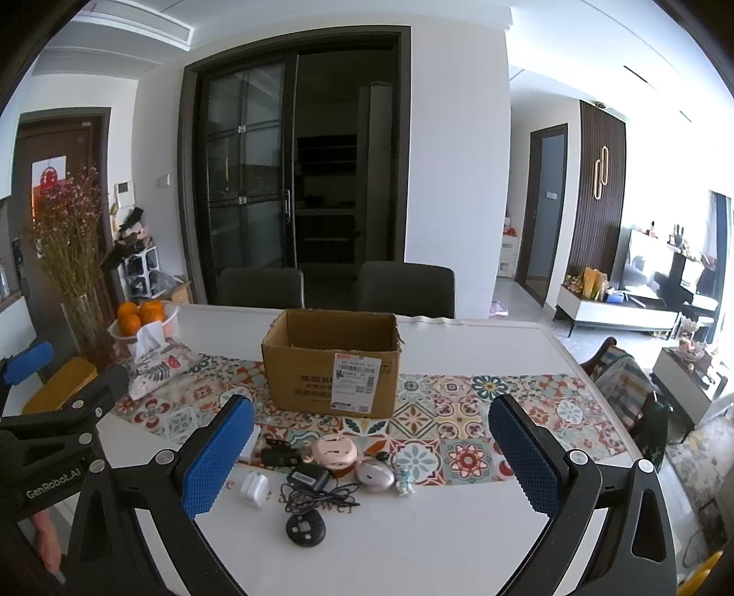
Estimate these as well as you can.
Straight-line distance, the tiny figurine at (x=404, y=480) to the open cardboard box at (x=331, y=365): 0.220 metres.
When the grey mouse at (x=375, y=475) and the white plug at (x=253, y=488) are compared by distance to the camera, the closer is the white plug.
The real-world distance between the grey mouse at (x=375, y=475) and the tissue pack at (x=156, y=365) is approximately 0.555 metres.
